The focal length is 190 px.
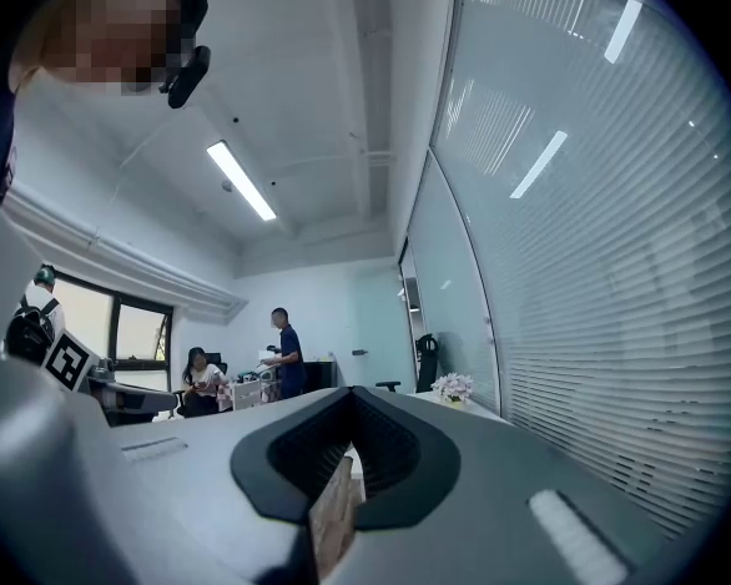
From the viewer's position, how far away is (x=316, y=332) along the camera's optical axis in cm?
288.4

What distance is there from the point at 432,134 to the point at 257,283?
3.411 meters

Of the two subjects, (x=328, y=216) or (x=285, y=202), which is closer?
(x=285, y=202)

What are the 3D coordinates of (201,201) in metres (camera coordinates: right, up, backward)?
(-2.548, 1.447, -2.182)

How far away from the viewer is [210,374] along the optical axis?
170.0 cm

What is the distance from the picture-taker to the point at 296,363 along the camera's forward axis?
6.432 feet

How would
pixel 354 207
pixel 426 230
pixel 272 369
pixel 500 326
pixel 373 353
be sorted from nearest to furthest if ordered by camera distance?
pixel 500 326
pixel 426 230
pixel 272 369
pixel 373 353
pixel 354 207

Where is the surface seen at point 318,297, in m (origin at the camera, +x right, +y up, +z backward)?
(-0.771, -0.082, -3.034)

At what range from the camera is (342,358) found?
9.039 feet

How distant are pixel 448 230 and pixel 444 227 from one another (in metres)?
0.055

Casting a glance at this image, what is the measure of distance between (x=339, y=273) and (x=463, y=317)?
232.5 cm

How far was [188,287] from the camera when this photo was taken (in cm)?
201.1

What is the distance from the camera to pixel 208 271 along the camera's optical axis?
8.642 feet

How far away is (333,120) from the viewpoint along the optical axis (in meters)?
1.727

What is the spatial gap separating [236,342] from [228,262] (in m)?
1.554

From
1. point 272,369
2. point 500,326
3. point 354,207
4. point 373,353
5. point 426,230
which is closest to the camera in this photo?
point 500,326

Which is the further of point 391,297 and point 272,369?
point 391,297

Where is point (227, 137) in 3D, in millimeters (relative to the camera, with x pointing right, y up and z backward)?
(-1514, 1747, -1439)

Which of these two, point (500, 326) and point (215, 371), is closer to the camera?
point (500, 326)

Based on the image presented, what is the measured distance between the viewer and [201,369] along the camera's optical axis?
5.527 ft

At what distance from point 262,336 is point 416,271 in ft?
8.769

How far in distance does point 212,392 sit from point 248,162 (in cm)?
285.9

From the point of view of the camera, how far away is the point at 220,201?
233.0cm
